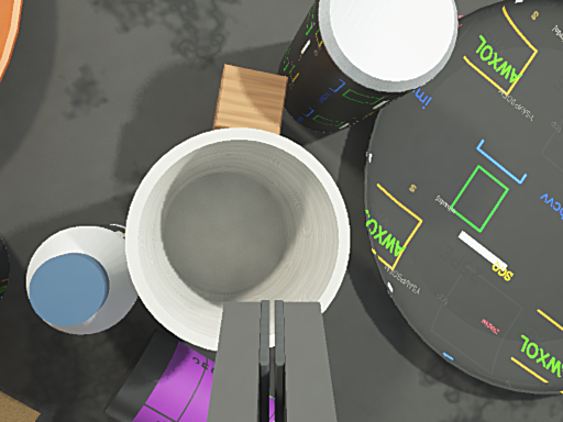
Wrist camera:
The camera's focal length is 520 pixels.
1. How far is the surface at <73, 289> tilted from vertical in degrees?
90
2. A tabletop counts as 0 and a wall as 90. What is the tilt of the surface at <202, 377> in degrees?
51
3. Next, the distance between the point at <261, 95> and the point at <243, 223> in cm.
9.5
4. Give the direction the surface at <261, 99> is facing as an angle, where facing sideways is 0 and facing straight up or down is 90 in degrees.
90
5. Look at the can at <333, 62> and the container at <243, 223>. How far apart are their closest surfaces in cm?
3.8
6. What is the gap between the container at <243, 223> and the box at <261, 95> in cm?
0.7
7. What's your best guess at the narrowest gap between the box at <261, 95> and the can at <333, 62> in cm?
0.9
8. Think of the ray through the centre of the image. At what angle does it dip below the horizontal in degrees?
80
